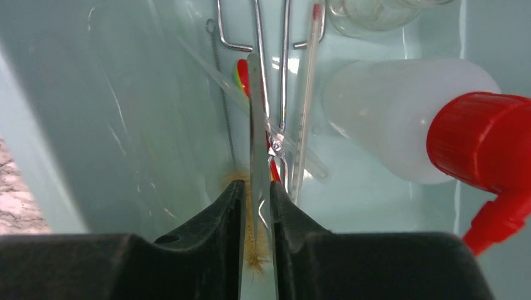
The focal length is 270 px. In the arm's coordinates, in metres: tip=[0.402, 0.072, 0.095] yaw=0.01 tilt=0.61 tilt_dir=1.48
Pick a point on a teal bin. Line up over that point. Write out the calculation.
Teal bin: at (118, 56)
Where the gripper would land: (255, 151)
Gap right in the picture ≈ -0.098 m
Gap up in the picture ≈ 0.074 m
Picture right, in the arm's axes = (cos(yaw), sin(yaw)) = (cos(0.01), sin(0.01)) = (1.000, 0.010)
Picture up, in the arm's axes = (-sin(yaw), cos(yaw)) = (-0.010, 1.000)
Move = gap right × picture right + gap up × picture up = -0.098 × (1.000, 0.010) + 0.074 × (-0.010, 1.000) = (-0.099, 0.073) m
New position = tip + move = (0.402, 0.072) + (-0.099, 0.073) = (0.303, 0.145) m
Length of the move = √((-0.099)² + 0.073²) = 0.123 m
Lined up already (within 0.02 m)? 0.123 ≥ 0.02, so no
